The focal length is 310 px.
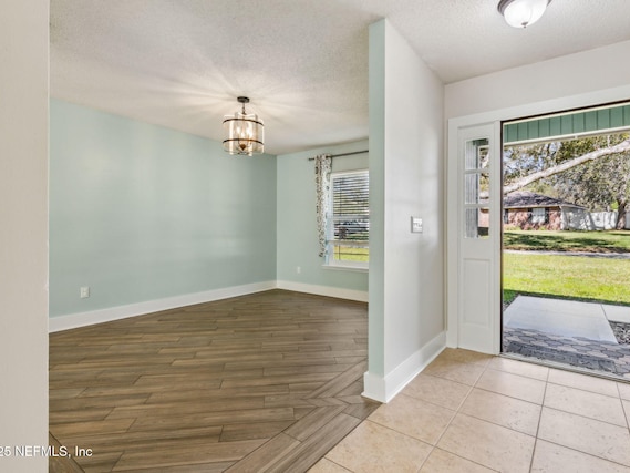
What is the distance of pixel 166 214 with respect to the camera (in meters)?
4.52

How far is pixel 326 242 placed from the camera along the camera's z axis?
5387 mm

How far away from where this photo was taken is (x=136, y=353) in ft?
9.71

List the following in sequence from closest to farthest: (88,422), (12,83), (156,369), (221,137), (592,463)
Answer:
(12,83), (592,463), (88,422), (156,369), (221,137)

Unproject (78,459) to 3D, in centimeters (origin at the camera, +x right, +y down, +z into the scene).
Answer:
(-119, 112, 159)

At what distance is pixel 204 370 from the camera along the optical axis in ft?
8.53

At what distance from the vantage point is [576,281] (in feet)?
19.2

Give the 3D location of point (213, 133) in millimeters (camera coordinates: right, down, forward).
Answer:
(-1520, -1545, 4680)

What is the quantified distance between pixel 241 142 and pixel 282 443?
272 centimetres

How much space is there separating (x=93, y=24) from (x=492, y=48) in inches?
116

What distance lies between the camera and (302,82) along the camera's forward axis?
3019mm

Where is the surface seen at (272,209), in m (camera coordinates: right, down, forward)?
(-0.80, -0.51, 5.99)

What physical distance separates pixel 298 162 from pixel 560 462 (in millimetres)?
5174

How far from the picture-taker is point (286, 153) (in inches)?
231

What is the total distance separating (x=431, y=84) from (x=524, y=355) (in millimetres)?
2646

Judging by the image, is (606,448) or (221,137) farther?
(221,137)

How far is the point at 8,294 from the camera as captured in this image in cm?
67

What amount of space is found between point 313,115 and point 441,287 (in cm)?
256

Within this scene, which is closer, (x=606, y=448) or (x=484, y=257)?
(x=606, y=448)

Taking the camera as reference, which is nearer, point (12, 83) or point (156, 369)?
point (12, 83)

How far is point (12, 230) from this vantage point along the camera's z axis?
0.68 meters

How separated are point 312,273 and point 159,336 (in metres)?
2.75

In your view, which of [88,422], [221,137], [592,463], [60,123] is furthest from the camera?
[221,137]
